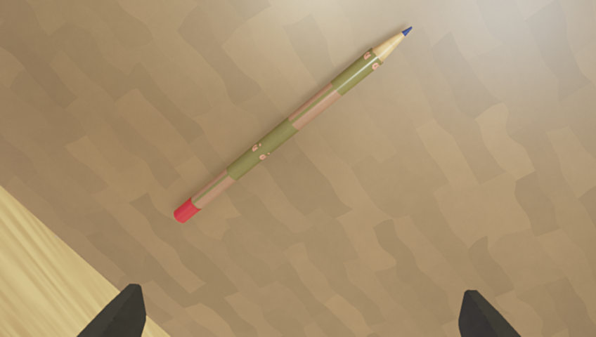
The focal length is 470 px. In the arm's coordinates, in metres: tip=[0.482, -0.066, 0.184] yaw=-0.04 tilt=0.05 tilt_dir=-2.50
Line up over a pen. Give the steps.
Pen: pixel (289, 126)
Spot straight below the gripper: (310, 161)
Offset right in the picture ~ -0.009 m
Offset up in the picture ~ 0.021 m
Picture right, in the arm's axes = (cos(yaw), sin(yaw)) = (cos(-0.04), sin(-0.04)) = (0.999, -0.040)
Picture up, in the arm's axes = (-sin(yaw), cos(yaw)) = (0.040, 0.999)
Move = offset right * picture right + offset up * picture up = -0.009 * (0.999, -0.040) + 0.021 * (0.040, 0.999) = (-0.008, 0.021) m
Goal = tip + move = (0.482, -0.066) + (-0.008, 0.021) = (0.474, -0.045) m
Distance to move = sqrt((-0.008)**2 + 0.021**2) = 0.022 m
Lined up before the move (within 0.02 m)? 0.022 >= 0.02, so no
